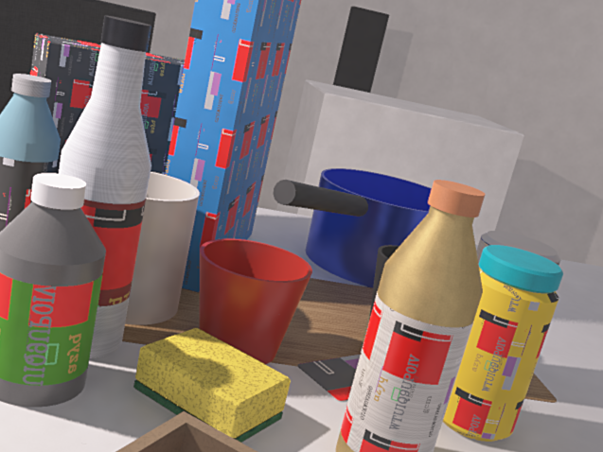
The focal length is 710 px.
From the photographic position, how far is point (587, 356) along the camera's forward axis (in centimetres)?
71.7

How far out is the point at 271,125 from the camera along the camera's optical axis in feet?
2.609

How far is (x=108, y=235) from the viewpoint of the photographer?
18.62 inches

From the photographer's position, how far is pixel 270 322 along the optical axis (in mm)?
524

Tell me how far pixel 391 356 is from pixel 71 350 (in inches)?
7.61

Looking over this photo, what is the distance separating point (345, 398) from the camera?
52.3cm

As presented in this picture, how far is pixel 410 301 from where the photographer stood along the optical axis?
0.401 metres

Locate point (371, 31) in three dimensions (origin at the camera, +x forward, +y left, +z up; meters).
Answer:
(2.846, -0.282, 0.782)

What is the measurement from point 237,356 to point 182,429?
16.7 centimetres

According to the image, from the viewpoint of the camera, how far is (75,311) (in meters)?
0.423

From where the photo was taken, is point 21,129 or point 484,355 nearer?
point 484,355

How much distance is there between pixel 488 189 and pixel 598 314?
1205 millimetres

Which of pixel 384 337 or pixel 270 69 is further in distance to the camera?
pixel 270 69

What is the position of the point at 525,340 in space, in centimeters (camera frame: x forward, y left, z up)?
(48.3, -15.3, -7.8)

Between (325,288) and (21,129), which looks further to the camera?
(325,288)

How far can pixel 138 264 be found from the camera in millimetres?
547

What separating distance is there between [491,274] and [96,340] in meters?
0.278

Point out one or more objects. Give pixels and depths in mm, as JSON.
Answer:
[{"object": "sponge", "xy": [212, 383], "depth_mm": 441}, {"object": "bottle", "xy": [16, 157], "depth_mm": 584}, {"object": "pot", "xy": [366, 222], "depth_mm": 754}]
